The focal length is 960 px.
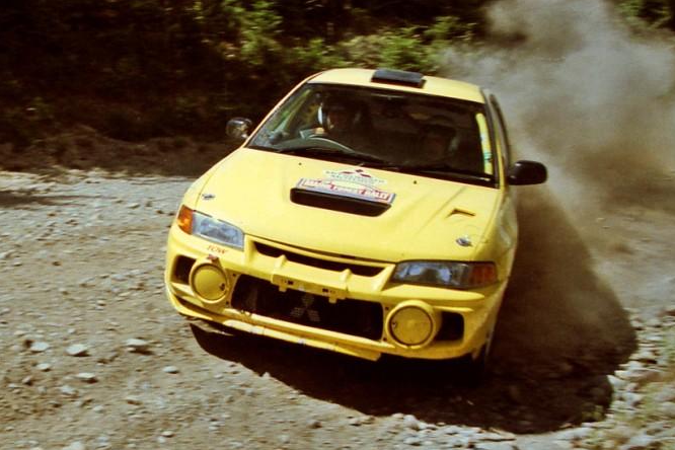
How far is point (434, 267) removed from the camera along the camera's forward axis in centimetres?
504

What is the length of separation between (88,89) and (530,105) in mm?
6566

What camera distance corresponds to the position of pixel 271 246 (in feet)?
16.8

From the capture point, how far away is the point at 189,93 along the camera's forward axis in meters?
13.4

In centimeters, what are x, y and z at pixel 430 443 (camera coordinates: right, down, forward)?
(46, 109, 476)

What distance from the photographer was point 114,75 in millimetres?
13101

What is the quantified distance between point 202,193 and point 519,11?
12.0 m

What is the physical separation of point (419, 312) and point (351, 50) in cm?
1060

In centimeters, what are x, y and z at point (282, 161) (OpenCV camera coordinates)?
(-35, -40, 604)

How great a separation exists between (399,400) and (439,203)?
1154 millimetres

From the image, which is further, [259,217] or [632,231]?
[632,231]

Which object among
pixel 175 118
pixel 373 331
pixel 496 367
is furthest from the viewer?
pixel 175 118

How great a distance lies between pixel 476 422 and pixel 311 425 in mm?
920

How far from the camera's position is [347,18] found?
16.4 meters

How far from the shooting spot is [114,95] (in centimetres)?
1295

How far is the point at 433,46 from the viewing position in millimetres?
14928

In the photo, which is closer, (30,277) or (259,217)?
(259,217)

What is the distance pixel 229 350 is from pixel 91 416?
3.87 feet

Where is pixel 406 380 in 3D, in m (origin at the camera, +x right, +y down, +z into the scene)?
(0.40, 0.90, 5.57)

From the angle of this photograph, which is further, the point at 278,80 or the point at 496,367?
the point at 278,80

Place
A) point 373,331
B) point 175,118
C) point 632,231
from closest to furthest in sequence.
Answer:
point 373,331
point 632,231
point 175,118

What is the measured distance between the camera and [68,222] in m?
8.03

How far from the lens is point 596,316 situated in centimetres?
685
